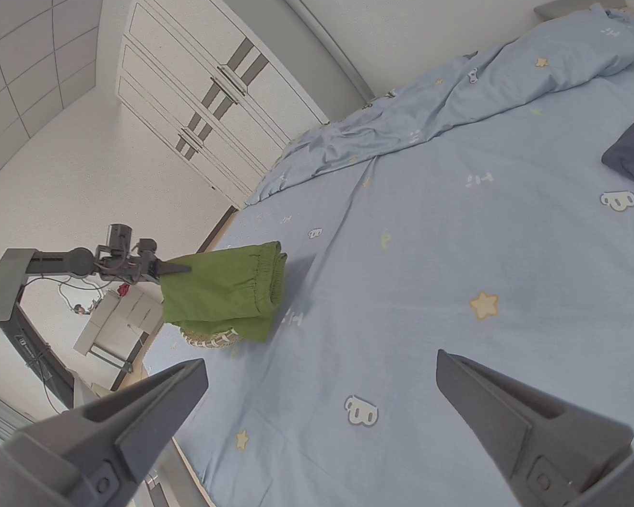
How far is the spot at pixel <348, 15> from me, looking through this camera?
43.7 in.
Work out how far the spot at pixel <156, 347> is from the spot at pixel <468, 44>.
86.3 in.
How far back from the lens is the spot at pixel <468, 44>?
38.6 in.
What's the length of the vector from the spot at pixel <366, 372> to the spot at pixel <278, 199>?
34.3 in.
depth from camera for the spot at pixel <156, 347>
36.1 in.
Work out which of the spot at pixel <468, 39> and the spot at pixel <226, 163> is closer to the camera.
The spot at pixel <468, 39>.
